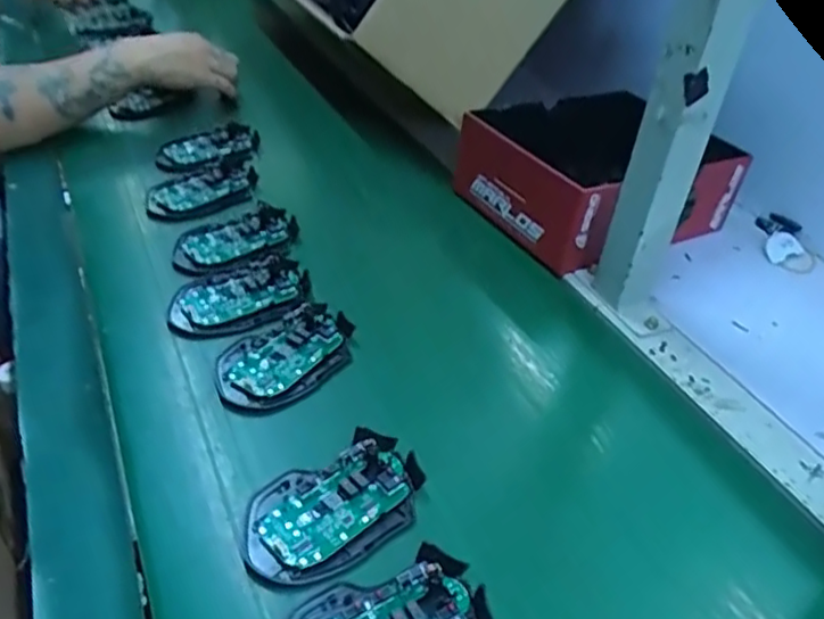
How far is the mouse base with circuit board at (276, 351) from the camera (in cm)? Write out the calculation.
Endpoints: (219, 398), (351, 322)
Physical size ≈ 11.3 cm
Size in the image = √((351 - 219)² + (398 - 322)²) = 152 px
Focal length ≈ 700 px
Depth = focal length · physical size / size in the image = 700 · 11.3 / 152 = 52.0 cm
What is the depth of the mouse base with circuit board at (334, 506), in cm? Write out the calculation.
Endpoints: (246, 565), (416, 458)
Physical size ≈ 12.0 cm
Size in the image = √((416 - 246)² + (565 - 458)²) = 201 px
Depth = focal length · physical size / size in the image = 700 · 12.0 / 201 = 41.8 cm
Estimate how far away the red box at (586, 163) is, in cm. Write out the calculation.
Endpoints: (459, 195), (751, 158)
Physical size ≈ 30.0 cm
Size in the image = √((751 - 459)² + (195 - 158)²) = 294 px
Depth = focal length · physical size / size in the image = 700 · 30.0 / 294 = 71.4 cm
